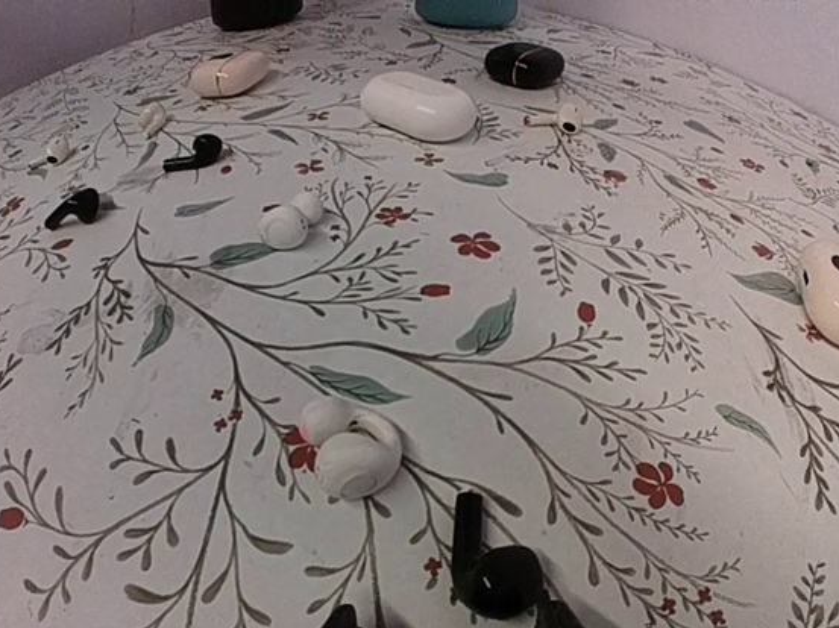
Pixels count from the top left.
Moving the charging case at pixel 413,105 over to the tiny black earbud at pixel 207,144 requires a horizontal shift in the frame to the left.
Gripper direction (vertical, image) to get away from the charging case at pixel 413,105: down.
